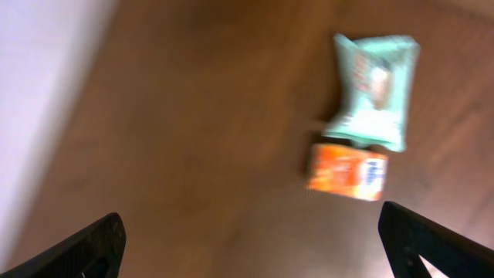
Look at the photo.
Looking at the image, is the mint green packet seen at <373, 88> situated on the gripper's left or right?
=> Right, judging by the image.
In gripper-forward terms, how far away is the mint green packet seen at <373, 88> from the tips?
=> 21.7 centimeters along the approach axis.
